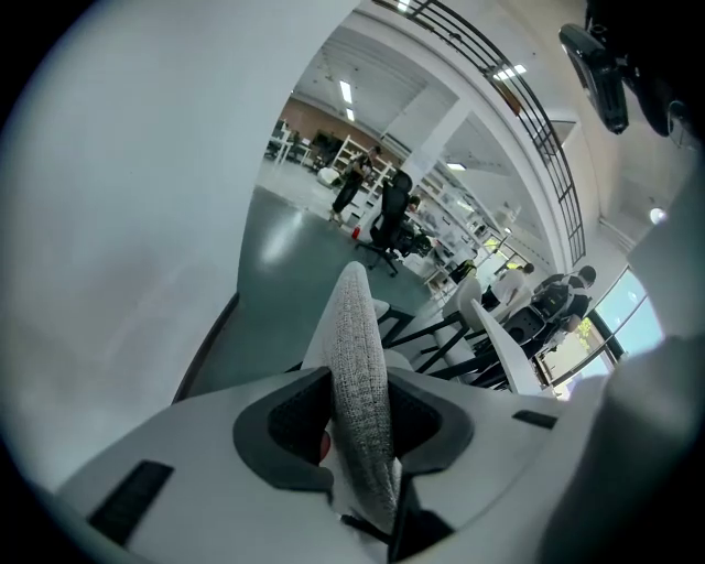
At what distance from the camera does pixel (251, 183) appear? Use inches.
17.5 inches.
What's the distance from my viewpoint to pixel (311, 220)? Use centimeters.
214.2 centimeters.
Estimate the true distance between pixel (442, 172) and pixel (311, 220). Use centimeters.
217.2 centimeters.
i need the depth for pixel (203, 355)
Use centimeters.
55.2 centimeters.
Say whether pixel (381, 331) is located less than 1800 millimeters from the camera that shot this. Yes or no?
Yes.
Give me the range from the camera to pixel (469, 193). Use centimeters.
200.1 centimeters.
